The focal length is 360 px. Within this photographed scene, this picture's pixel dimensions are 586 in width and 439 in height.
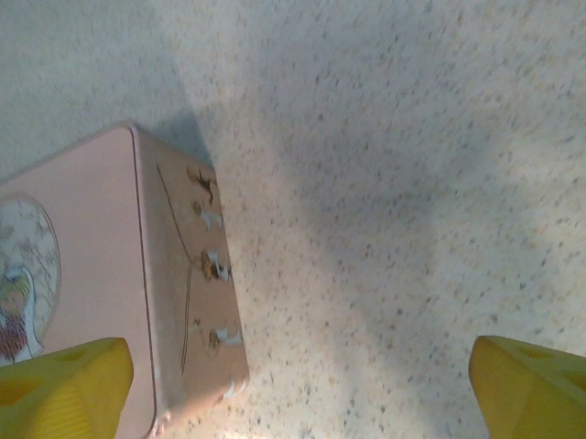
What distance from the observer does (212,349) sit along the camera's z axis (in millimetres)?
213

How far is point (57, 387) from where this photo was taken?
67 mm

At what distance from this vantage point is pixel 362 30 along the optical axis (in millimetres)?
260

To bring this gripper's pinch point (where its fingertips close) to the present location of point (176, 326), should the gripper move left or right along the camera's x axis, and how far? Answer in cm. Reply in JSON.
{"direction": "left", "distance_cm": 6.4}

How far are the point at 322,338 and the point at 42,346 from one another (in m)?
0.166

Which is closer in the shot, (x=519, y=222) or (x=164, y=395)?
(x=164, y=395)

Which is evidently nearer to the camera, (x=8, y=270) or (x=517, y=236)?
(x=517, y=236)

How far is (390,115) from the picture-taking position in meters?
0.240

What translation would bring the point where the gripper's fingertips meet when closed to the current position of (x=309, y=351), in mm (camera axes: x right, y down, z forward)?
(9, 49, 139)

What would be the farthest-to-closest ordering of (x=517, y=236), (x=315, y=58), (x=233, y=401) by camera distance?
(x=315, y=58)
(x=233, y=401)
(x=517, y=236)

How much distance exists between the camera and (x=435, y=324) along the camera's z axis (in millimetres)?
207

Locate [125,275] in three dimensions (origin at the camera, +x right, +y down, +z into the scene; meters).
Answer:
(-0.089, 0.028, 0.189)

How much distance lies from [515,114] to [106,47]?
0.382 meters

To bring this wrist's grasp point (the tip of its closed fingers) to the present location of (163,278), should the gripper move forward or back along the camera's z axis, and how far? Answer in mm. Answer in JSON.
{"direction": "forward", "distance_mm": 98}

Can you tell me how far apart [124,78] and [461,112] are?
0.307m

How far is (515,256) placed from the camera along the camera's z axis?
0.649 ft

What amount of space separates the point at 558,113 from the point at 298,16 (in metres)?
0.197

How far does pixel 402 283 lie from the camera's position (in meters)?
0.218

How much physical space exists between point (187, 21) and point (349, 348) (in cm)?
31.7

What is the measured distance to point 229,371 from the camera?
0.730 feet

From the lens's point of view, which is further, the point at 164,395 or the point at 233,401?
the point at 233,401

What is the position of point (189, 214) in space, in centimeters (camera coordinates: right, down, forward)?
(-6.8, -0.6, 23.1)

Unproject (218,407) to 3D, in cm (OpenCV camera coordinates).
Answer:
(-5.3, 12.9, 24.9)

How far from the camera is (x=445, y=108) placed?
0.745 feet

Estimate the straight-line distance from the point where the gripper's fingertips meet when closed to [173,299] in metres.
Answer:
0.120

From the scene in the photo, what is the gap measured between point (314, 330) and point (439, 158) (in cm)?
13.5

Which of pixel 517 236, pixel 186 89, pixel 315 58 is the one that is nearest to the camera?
pixel 517 236
